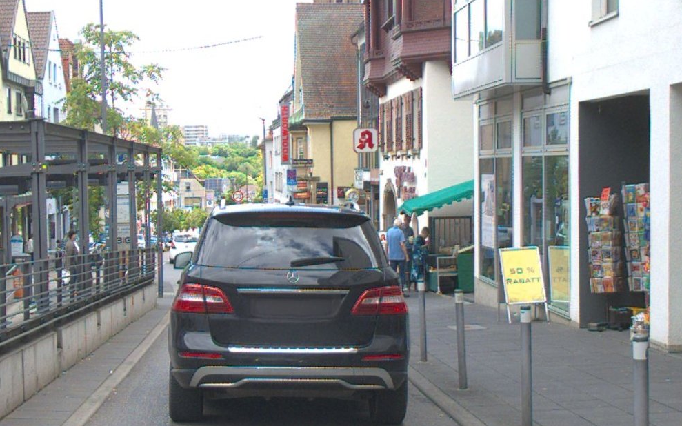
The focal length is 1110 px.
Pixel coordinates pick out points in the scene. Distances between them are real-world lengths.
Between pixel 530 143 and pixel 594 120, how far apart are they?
3.01 m

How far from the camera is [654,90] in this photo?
13494mm

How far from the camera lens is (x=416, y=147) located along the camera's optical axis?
3088cm

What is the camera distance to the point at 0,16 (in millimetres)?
56426

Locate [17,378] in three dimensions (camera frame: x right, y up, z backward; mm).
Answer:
(-2713, -1329, -9168)

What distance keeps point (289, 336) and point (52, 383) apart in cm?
361

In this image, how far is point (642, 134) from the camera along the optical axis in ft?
53.0

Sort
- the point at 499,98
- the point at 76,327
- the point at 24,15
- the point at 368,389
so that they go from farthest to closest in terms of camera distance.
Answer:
the point at 24,15
the point at 499,98
the point at 76,327
the point at 368,389

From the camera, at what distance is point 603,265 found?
15.7 metres

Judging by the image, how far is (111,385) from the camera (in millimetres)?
10922

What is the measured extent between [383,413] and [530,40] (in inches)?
393

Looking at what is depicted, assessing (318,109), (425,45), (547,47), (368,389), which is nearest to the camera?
(368,389)

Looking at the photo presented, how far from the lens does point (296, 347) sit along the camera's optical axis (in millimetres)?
8105

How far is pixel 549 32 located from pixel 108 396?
9986mm

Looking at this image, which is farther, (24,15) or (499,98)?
(24,15)

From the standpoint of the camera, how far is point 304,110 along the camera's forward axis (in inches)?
2546

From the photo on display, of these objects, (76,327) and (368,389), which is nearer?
(368,389)

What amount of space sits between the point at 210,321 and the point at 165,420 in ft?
4.17

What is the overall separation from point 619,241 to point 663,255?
8.02ft

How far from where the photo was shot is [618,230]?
15.8 metres

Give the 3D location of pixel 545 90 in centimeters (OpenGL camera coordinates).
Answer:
(318, 182, -1767)

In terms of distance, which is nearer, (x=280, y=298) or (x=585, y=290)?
(x=280, y=298)

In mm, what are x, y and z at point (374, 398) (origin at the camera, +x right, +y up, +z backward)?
(264, -1421, -8983)
